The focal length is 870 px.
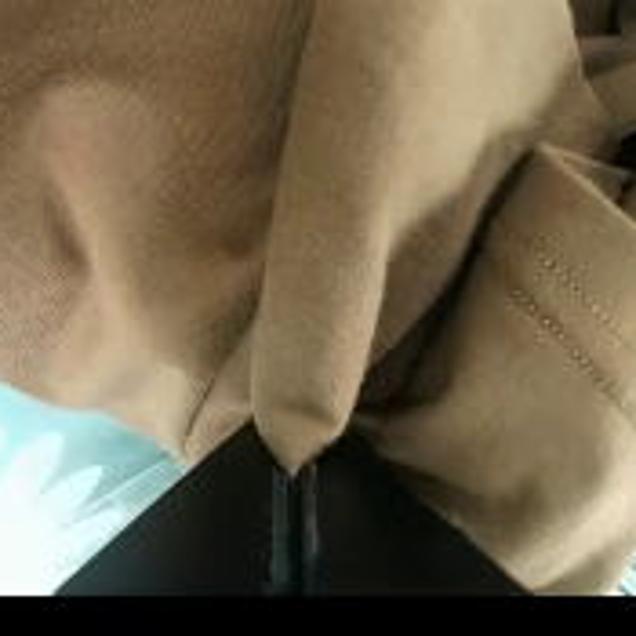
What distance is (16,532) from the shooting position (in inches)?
8.94

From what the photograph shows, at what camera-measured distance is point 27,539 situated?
0.757 ft

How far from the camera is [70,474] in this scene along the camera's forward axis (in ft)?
0.74

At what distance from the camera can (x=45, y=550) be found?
0.24 m

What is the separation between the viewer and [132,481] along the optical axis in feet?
0.79

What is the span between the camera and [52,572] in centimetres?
24.2
